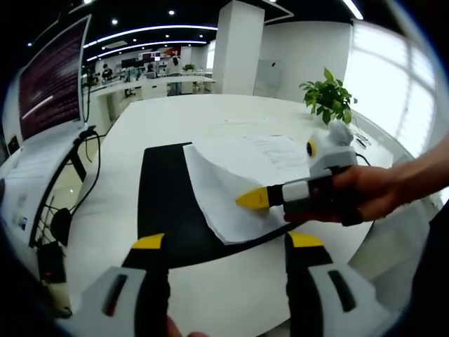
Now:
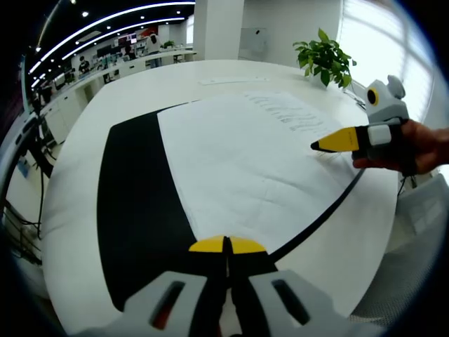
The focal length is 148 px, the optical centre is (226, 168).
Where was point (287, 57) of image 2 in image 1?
[299, 92]
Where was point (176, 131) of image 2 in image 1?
[197, 163]
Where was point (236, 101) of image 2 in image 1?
[242, 143]
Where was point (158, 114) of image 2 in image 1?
[183, 146]
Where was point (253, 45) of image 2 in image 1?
[269, 77]
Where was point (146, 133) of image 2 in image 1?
[175, 161]
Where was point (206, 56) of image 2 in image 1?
[224, 85]
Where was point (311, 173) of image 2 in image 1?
hidden
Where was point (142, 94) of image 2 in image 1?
[169, 124]
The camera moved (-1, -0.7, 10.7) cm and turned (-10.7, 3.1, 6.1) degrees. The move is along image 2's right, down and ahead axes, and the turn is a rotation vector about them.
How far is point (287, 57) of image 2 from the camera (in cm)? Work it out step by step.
In image 1: (299, 92)
Lens distortion: too large to triangulate
Depth by eye ≈ 199.0 cm
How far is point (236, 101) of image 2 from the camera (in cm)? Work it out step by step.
In image 1: (242, 143)
Lens distortion: too large to triangulate
Depth by eye ≈ 30.0 cm
